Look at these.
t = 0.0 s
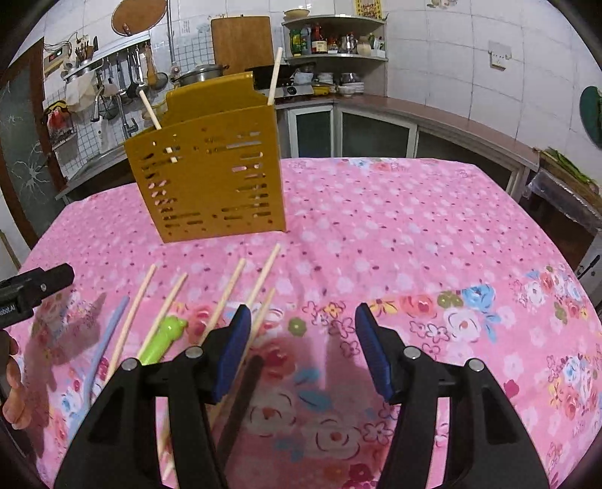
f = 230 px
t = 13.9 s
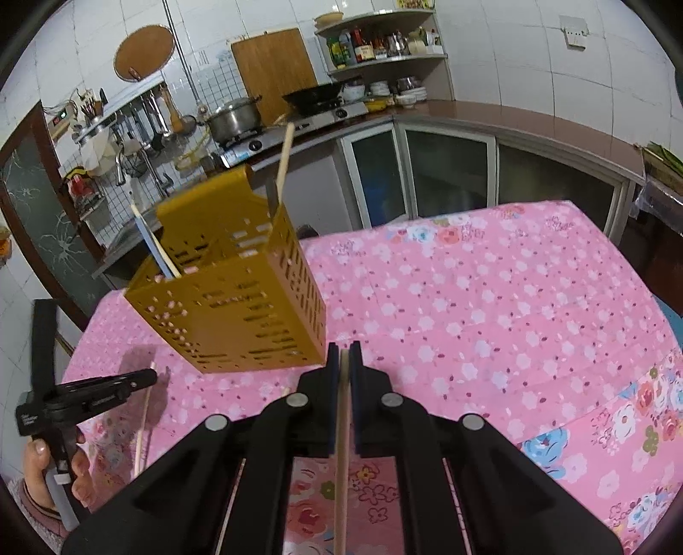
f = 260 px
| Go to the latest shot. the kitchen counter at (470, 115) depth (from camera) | 82 cm. |
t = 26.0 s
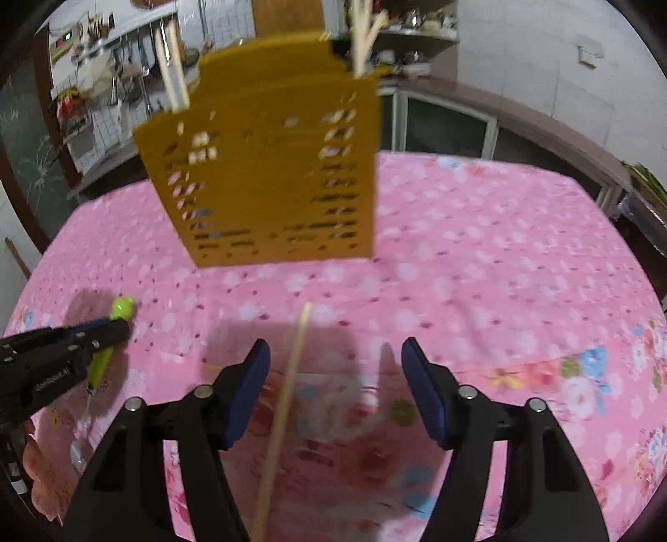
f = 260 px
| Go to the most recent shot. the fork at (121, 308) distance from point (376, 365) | 20 cm. |
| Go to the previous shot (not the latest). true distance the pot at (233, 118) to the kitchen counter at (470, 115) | 99 cm. |
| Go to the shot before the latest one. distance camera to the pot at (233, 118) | 90 cm. |
